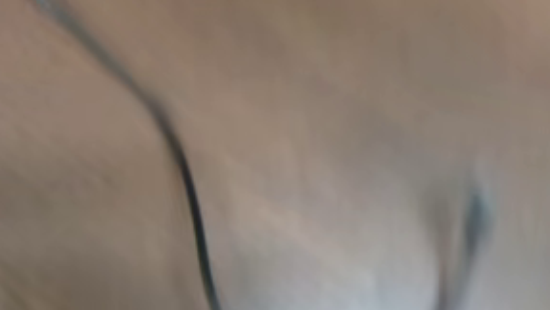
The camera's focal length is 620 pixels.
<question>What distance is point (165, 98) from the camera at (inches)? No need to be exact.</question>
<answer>That's 14 in.</answer>
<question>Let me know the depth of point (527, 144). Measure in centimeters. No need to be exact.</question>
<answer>Somewhere near 38 cm.</answer>
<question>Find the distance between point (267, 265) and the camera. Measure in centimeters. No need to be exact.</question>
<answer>Depth: 34 cm.</answer>
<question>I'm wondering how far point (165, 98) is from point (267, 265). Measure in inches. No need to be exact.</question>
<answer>Around 4 in.</answer>
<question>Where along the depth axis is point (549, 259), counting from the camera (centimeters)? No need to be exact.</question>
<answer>Approximately 36 cm.</answer>
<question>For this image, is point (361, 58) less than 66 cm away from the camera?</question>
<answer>Yes.</answer>
